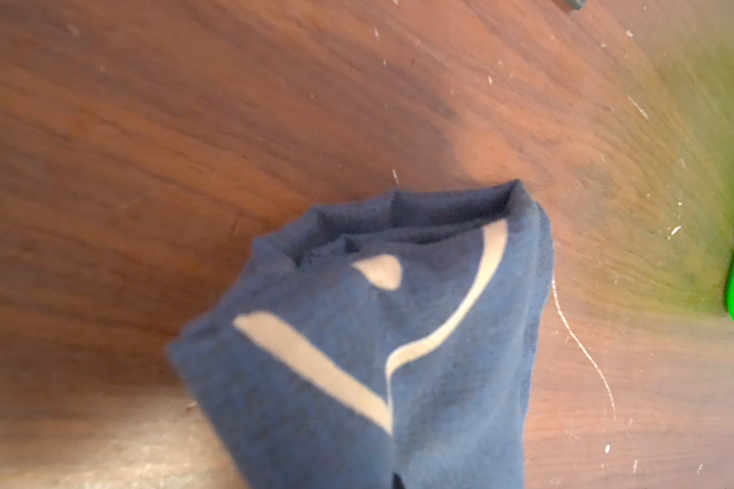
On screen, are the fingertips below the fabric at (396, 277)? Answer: yes
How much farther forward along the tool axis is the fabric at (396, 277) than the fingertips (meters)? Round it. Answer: 0.02
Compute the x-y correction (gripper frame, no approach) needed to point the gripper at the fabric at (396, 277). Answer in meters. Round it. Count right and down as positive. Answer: [0.01, -0.04]
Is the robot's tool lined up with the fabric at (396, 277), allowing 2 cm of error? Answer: no
